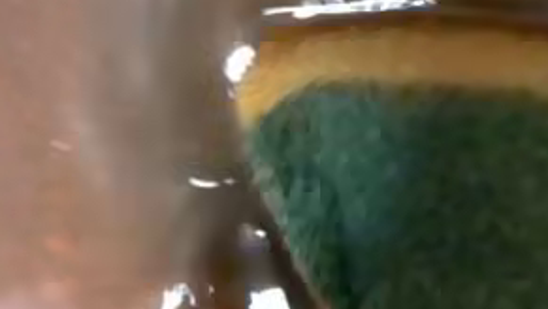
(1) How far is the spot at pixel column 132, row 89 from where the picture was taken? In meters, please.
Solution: roughly 0.093 meters
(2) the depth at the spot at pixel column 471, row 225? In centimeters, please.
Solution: roughly 6.5 centimeters
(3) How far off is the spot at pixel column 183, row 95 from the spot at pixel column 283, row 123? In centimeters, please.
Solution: roughly 2.2 centimeters
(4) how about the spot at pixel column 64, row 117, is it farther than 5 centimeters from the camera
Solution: yes
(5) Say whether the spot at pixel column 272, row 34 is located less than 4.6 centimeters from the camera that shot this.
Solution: no
